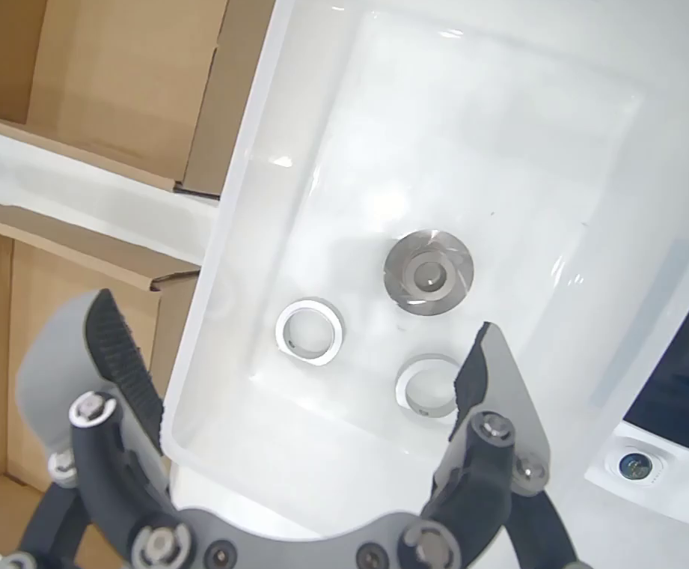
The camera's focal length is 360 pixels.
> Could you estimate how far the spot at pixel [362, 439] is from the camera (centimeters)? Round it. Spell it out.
Twenty-seven centimetres.
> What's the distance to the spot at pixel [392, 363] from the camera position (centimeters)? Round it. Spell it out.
Twenty-six centimetres.
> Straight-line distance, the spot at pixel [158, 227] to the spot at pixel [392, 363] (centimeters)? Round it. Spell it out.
Twenty-one centimetres.
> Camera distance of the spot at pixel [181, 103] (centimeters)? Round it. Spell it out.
Twenty-five centimetres.
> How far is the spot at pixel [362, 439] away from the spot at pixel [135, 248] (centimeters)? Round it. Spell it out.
Twenty-three centimetres.
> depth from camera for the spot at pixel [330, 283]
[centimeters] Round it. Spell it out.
Twenty-six centimetres.
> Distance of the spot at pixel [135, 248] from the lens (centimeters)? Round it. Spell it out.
Twenty-six centimetres.
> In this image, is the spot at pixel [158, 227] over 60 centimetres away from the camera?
No.
